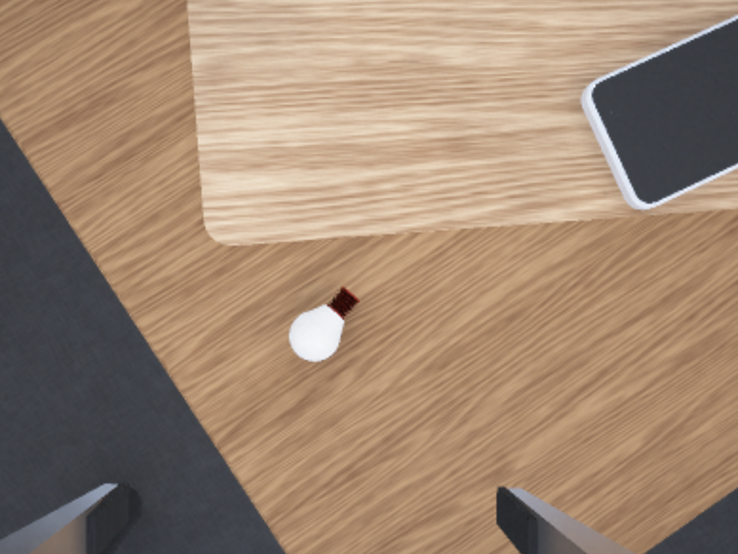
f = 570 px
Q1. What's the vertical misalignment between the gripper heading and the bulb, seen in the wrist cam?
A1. 42mm up.

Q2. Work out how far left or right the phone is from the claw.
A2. 195mm right.

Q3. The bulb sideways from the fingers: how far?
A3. 4mm right.

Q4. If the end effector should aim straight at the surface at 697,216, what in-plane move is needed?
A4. 198mm right; 98mm up.

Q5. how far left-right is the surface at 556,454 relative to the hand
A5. 122mm right.

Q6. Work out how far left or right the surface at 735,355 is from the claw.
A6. 217mm right.

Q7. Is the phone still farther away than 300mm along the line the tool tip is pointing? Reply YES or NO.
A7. NO.

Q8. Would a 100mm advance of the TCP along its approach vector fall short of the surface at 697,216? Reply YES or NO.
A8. YES.

